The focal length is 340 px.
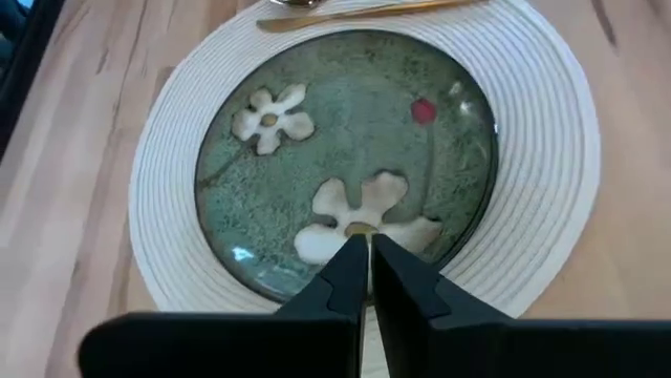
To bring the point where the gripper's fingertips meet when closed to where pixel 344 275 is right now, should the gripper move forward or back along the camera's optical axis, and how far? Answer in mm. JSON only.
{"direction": "back", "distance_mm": 36}

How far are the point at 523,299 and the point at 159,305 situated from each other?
245mm

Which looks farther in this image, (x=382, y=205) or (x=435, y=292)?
(x=382, y=205)

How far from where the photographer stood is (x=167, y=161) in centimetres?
30.2

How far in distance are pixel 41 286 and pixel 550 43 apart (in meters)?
0.457

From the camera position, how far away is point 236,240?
0.233m

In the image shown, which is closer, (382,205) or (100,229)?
(382,205)

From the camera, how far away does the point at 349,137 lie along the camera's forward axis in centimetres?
25.2

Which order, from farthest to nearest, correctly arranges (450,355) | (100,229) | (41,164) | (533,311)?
1. (41,164)
2. (100,229)
3. (533,311)
4. (450,355)

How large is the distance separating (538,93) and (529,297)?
13.9 centimetres

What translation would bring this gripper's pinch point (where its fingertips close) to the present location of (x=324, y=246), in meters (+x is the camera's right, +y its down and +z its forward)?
(-0.019, 0.016, 0.114)

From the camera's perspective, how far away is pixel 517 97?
0.779 ft

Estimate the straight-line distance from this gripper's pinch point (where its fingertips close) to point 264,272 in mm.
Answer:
126

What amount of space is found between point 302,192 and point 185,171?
11.9cm

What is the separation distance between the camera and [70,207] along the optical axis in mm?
316

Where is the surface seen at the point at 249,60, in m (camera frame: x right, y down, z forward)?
(-0.086, -0.127, 0.323)

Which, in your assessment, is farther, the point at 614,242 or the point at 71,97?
the point at 71,97

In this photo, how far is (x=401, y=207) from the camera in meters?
0.221

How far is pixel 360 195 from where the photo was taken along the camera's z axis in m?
0.232

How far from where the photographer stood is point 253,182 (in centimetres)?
25.7

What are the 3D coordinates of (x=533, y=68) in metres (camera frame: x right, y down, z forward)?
(0.141, -0.090, 0.244)

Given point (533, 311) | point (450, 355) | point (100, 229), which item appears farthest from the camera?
point (100, 229)

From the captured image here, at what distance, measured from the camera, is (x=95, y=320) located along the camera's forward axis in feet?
0.860

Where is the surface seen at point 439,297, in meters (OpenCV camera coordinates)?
(0.019, 0.020, 0.065)

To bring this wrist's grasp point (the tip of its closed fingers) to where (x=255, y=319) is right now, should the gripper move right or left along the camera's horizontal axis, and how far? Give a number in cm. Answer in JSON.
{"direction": "left", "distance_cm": 1.9}

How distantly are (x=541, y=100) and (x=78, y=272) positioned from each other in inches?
15.27

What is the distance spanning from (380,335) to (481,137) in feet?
0.450
